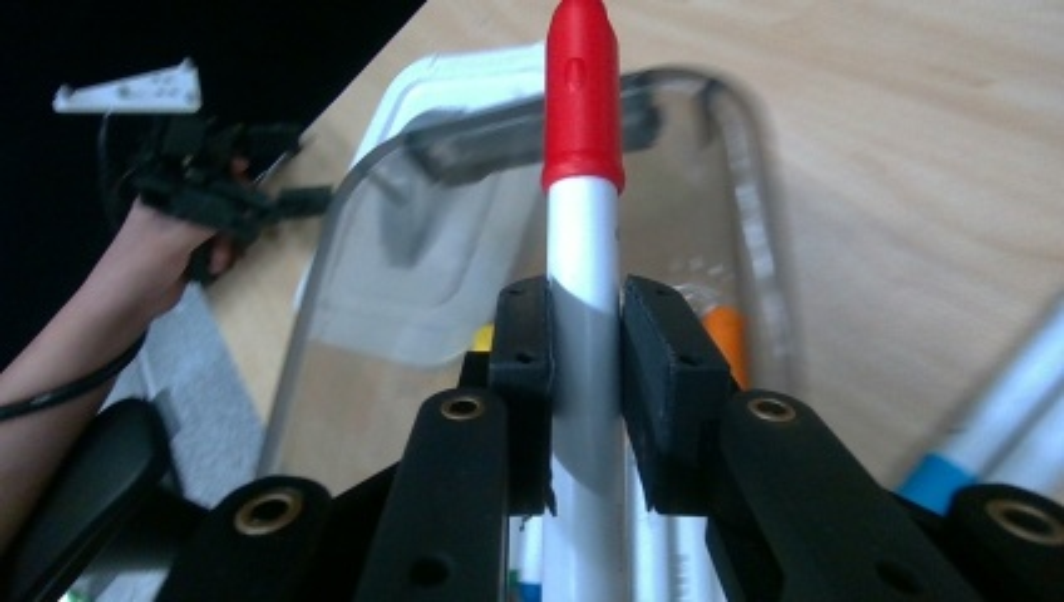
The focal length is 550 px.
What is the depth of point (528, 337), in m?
0.085
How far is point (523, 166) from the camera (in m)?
0.222
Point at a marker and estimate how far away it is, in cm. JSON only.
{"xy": [580, 136], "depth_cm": 11.3}
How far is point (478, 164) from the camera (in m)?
0.223
